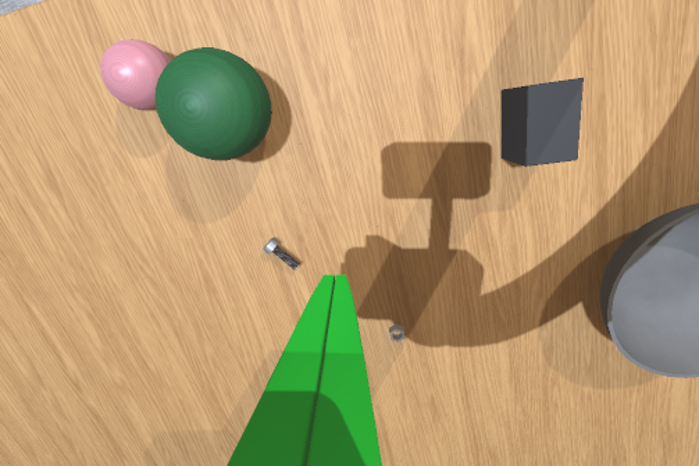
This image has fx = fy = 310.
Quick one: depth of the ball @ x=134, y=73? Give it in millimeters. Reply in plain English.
187 millimeters or so.
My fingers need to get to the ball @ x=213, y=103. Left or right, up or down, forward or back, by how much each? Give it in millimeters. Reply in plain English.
Head 67 millimeters to the left, 82 millimeters up and 44 millimeters forward.
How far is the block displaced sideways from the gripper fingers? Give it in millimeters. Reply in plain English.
122 millimeters to the right, roughly.
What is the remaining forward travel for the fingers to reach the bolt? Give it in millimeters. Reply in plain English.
That'd be 96 millimeters.
